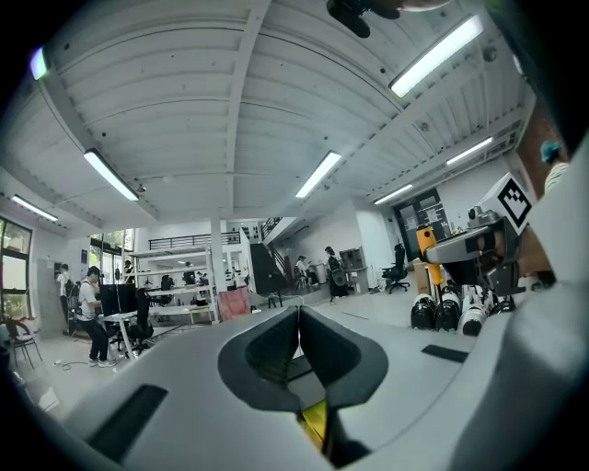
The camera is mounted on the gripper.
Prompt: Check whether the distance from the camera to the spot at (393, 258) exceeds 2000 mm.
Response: yes

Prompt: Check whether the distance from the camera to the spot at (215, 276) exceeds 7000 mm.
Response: no

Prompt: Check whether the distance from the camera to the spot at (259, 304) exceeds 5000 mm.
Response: no

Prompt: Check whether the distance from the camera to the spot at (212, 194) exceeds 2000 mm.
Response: yes

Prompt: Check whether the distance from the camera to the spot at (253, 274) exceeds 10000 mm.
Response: no

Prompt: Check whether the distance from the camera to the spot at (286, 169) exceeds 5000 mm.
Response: no

